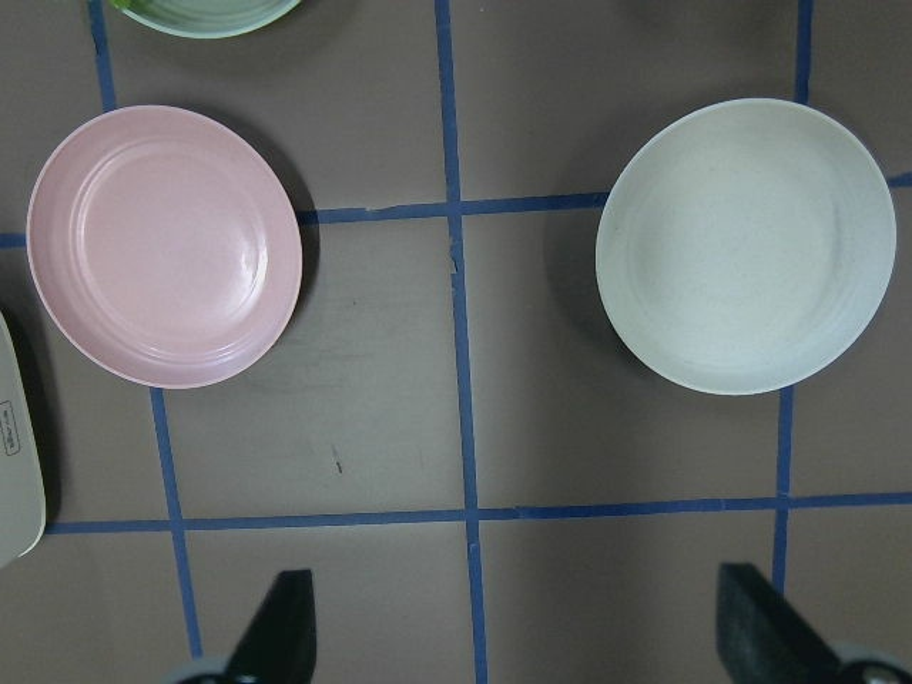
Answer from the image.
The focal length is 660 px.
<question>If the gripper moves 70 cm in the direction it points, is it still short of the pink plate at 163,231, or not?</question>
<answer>no</answer>
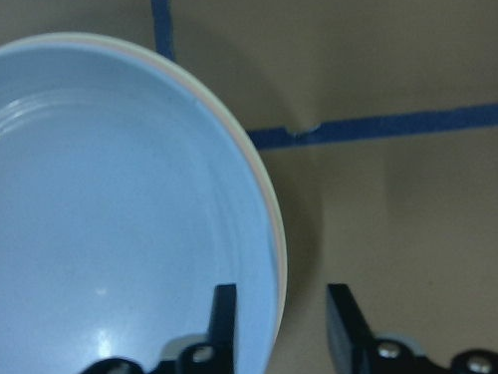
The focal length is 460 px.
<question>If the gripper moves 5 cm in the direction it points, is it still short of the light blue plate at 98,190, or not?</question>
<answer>yes</answer>
